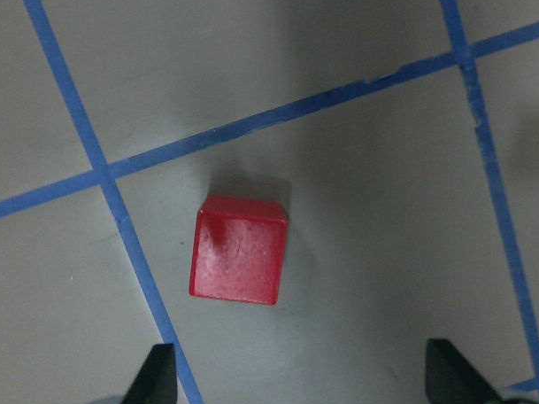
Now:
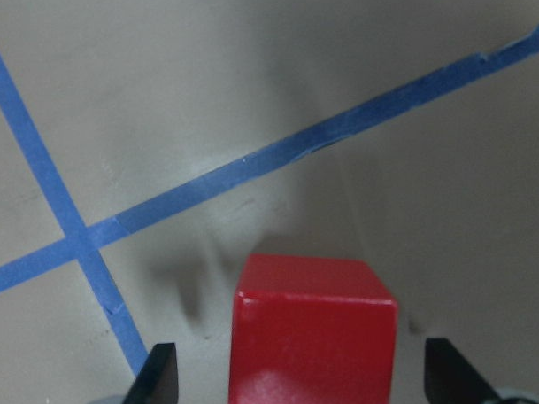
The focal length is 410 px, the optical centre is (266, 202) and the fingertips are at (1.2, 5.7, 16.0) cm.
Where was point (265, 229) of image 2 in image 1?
[224, 176]
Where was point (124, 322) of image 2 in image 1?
[128, 228]
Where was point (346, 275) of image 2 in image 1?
[265, 207]
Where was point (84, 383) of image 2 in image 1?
[98, 267]
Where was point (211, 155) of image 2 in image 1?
[194, 125]
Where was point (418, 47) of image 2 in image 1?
[328, 73]
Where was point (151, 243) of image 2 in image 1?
[150, 178]
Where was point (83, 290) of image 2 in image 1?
[102, 205]
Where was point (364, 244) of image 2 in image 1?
[281, 191]
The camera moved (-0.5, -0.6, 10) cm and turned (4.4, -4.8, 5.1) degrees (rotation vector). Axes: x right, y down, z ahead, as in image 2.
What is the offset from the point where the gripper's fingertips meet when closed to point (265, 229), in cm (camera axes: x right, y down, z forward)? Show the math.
In image 1: (224, 176)
Lens distortion: small
Corrected for the turn = (224, 176) rotated by (-4.4, 4.8, -5.1) degrees = (258, 210)
Parallax in y = 210 - 229 = -19 px
Pixels from centre = 210 - 202 = 8 px
Depth = (focal length × move down - pixels from centre × move ahead) / parallax = (410 × (-0.6) - 8 × 10) / (-19) = (-246 - 80) / (-19) = -326 / (-19) = 17.2 cm
Right of the camera = (x - centre x) × depth / focal length = (265 - 266) × 17.2 / 410 = 0.0 cm
Down from the camera = (y - centre y) × depth / focal length = (229 - 202) × 17.2 / 410 = 1.1 cm
From the fingertips = (right, down, depth) - fingertips = (0.0, 1.1, 17.2) - (1.2, 5.7, 16.0) = (-1.2, -4.6, 1.2) cm
Between the fingers? no
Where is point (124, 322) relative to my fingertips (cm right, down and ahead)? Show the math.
In image 1: (128, 228)
Lens distortion: small
Corrected for the turn = (128, 228) rotated by (-4.4, 4.8, -5.1) degrees = (168, 269)
Parallax in y = 269 - 322 = -53 px
Pixels from centre = 269 - 202 = 67 px
Depth = (focal length × move down - pixels from centre × move ahead) / parallax = (410 × (-0.6) - 67 × 10) / (-53) = (-246 - 670) / (-53) = -916 / (-53) = 17.3 cm
Right of the camera = (x - centre x) × depth / focal length = (124 - 266) × 17.3 / 410 = -6.0 cm
Down from the camera = (y - centre y) × depth / focal length = (322 - 202) × 17.3 / 410 = 5.1 cm
From the fingertips = (right, down, depth) - fingertips = (-6.0, 5.1, 17.3) - (1.2, 5.7, 16.0) = (-7.2, -0.6, 1.3) cm
Between the fingers? no
